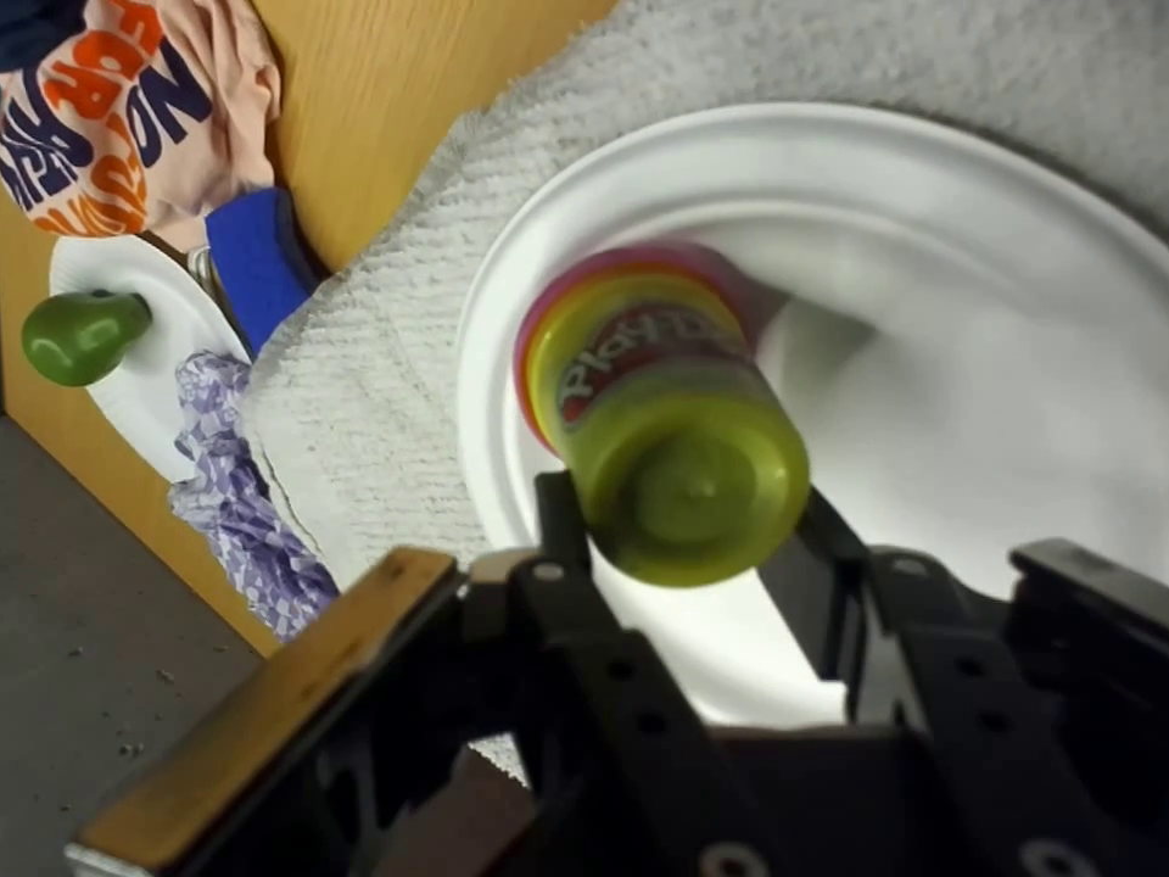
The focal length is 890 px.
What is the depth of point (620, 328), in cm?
16.0
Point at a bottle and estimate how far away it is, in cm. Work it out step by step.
Pixel: (665, 408)
Edge pixels: (569, 469), (760, 372)
Apparent size = √((760 − 569)² + (469 − 372)²) = 214 px
Real size ≈ 3.5 cm
Distance from the camera = focal length × real size ÷ apparent size = 890 × 3.5 ÷ 214 = 14.6 cm
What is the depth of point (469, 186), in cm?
20.6
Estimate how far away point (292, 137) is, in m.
0.447
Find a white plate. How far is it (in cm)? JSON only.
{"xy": [1035, 463], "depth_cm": 16.8}
